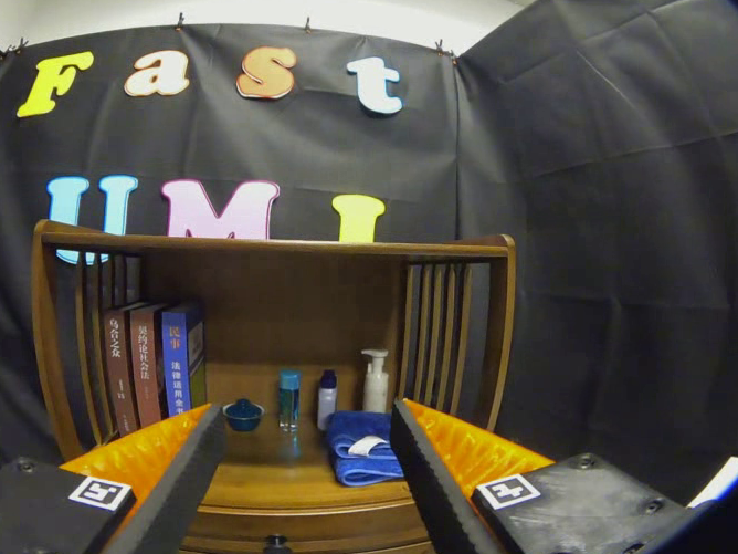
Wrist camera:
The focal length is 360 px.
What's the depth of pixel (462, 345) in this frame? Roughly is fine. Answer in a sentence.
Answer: The picture puts pixel (462, 345) at a depth of 50 cm.
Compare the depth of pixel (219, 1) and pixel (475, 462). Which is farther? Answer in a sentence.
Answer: Comparing pixel (475, 462) and pixel (219, 1), the more distant object is pixel (219, 1).
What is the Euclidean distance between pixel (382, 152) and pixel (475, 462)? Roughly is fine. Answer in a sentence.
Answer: The distance separating pixel (382, 152) and pixel (475, 462) is roughly 110 cm.
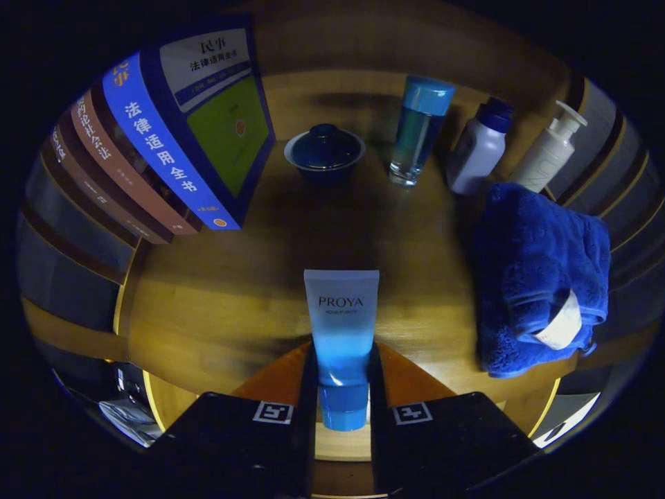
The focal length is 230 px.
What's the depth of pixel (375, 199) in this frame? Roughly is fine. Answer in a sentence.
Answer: The picture puts pixel (375, 199) at a depth of 22 cm.
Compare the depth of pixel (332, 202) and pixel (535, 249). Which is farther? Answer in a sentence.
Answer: Comparing pixel (535, 249) and pixel (332, 202), the more distant object is pixel (332, 202).
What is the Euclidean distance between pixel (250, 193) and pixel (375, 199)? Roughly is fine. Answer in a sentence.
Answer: The distance separating pixel (250, 193) and pixel (375, 199) is roughly 13 cm.
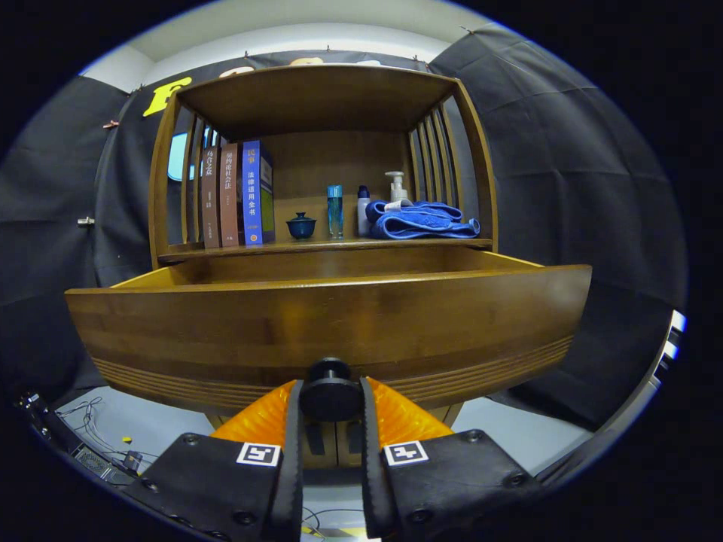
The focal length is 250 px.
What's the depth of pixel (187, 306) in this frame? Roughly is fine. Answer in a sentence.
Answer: The picture puts pixel (187, 306) at a depth of 13 cm.
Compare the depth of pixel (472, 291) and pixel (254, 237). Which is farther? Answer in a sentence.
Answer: Comparing pixel (254, 237) and pixel (472, 291), the more distant object is pixel (254, 237).
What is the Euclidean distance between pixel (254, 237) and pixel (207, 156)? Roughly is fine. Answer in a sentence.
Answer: The distance separating pixel (254, 237) and pixel (207, 156) is roughly 24 cm.
